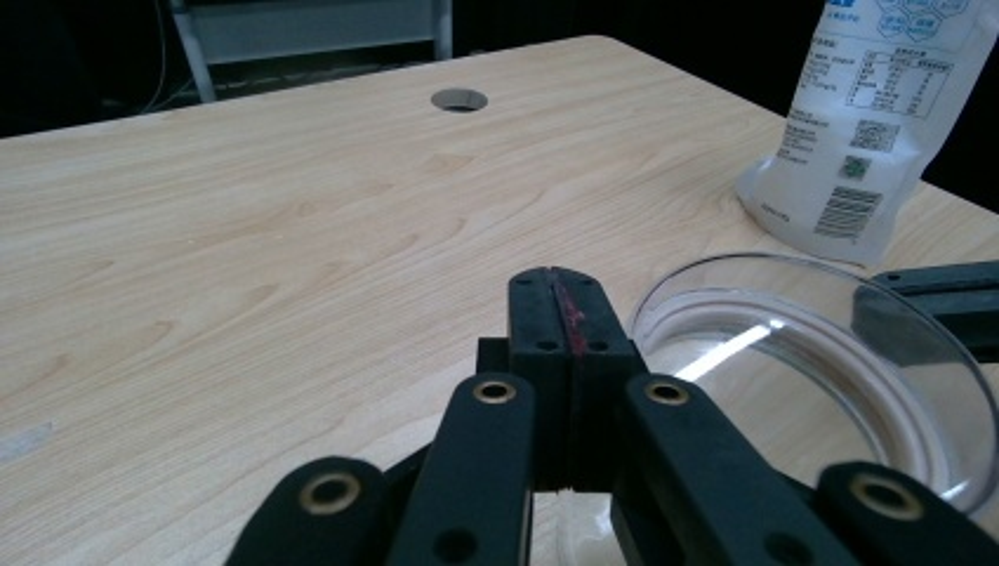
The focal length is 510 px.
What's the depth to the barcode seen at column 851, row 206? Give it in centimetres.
That's 29.3cm.
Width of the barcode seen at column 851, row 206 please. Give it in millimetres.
Maybe 24mm.
